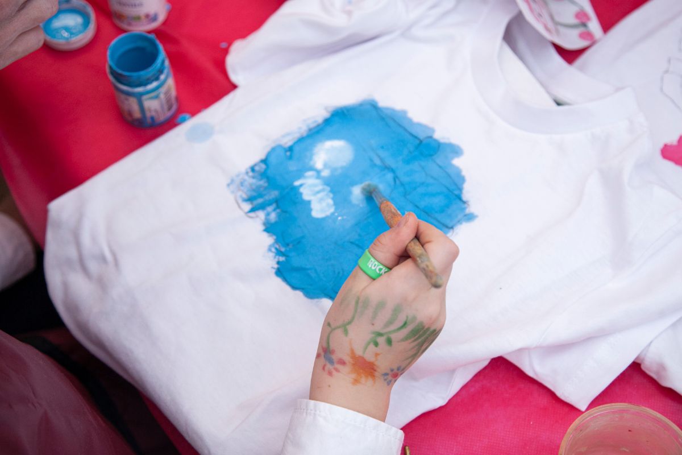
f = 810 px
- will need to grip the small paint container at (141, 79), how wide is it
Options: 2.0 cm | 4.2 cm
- 4.2 cm
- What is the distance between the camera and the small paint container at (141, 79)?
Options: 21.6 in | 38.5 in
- 21.6 in
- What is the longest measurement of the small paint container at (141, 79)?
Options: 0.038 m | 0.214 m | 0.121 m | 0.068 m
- 0.068 m
